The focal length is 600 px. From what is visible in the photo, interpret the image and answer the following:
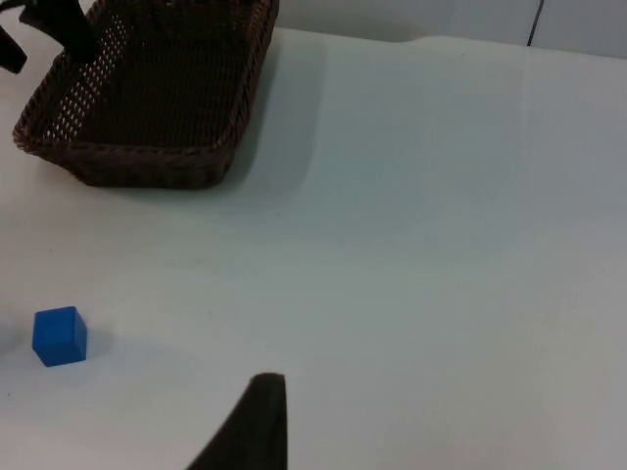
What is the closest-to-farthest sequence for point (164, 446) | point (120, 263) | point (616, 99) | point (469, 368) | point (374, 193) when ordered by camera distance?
point (164, 446)
point (469, 368)
point (120, 263)
point (374, 193)
point (616, 99)

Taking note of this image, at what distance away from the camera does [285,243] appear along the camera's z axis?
0.513 meters

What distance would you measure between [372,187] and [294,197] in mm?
75

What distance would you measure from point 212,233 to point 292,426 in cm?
19.0

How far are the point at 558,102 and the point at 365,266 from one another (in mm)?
316

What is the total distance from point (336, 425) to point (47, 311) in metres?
0.221

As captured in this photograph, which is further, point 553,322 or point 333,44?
point 333,44

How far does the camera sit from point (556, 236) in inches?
20.57

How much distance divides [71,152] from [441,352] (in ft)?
1.098

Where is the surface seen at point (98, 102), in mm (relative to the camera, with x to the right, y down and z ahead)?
(-210, -147, 592)

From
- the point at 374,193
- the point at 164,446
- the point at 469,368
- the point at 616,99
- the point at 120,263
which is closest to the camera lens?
the point at 164,446

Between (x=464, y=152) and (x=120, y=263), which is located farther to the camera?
(x=464, y=152)

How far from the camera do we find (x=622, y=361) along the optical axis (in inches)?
17.47

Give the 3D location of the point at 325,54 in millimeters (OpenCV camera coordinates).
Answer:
(15, -231, 699)

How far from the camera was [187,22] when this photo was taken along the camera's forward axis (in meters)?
0.682

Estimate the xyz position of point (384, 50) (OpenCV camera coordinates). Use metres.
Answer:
(0.085, -0.237, 0.705)

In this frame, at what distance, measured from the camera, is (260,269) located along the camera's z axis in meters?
0.494

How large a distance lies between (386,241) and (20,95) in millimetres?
423

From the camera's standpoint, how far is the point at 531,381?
1.420ft

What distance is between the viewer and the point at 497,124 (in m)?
0.621

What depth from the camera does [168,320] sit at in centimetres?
46.2

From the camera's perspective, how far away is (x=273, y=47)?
2.317 ft

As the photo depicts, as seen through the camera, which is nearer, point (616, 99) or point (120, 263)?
point (120, 263)
